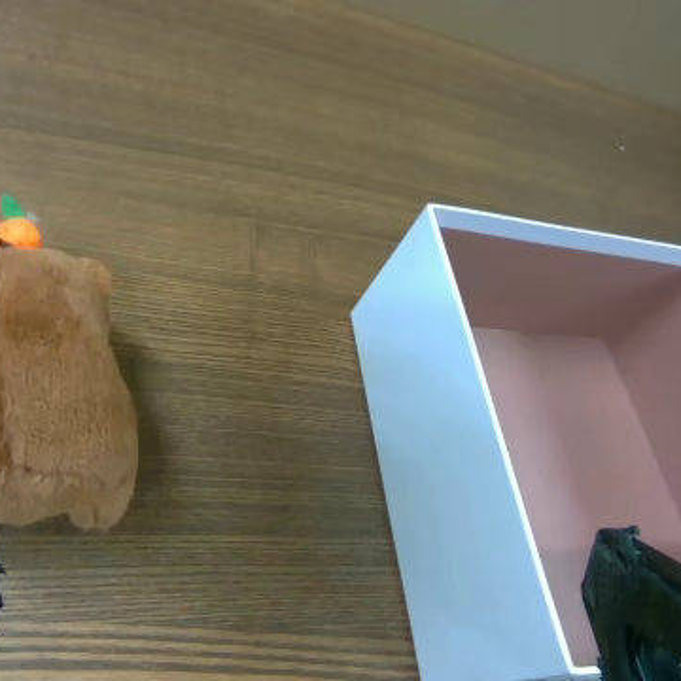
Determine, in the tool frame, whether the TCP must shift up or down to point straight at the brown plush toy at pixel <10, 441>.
It's down in the gripper's frame.
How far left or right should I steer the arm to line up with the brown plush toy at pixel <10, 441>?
Something like 8.3 centimetres left.
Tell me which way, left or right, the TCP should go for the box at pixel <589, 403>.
Hmm, right.
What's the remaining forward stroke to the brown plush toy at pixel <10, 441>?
Looks like 7.9 centimetres.
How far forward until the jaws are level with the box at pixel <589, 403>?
24.5 centimetres more.
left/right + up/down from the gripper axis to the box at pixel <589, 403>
Go 17.9 centimetres right and 12.4 centimetres down.
